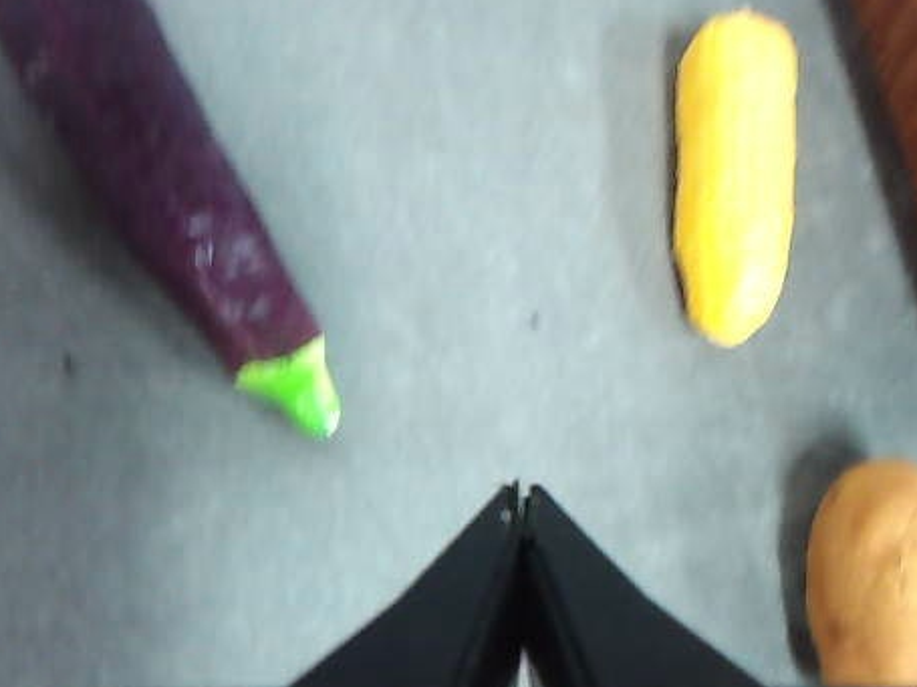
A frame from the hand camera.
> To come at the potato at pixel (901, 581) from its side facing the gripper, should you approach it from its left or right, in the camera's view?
left
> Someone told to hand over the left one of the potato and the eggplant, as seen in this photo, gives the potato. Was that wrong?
yes
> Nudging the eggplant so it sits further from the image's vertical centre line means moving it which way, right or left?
left
